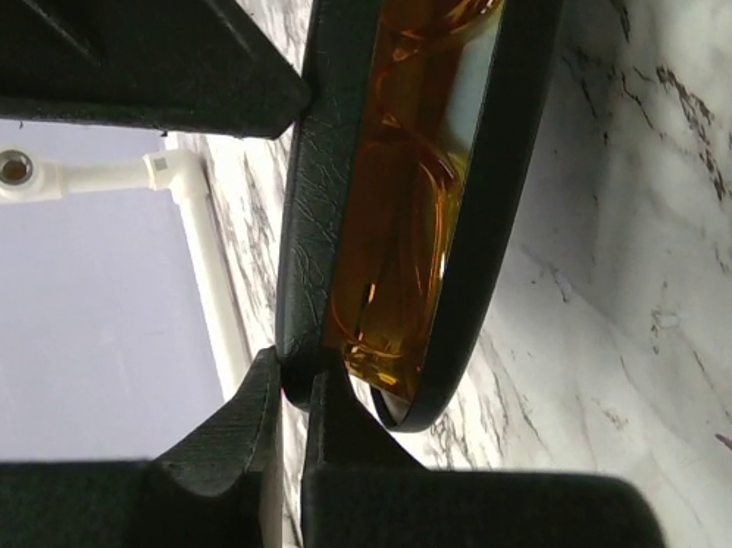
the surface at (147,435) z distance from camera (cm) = 66.5
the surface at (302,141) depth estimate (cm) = 11.3
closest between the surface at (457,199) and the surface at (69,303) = surface at (457,199)
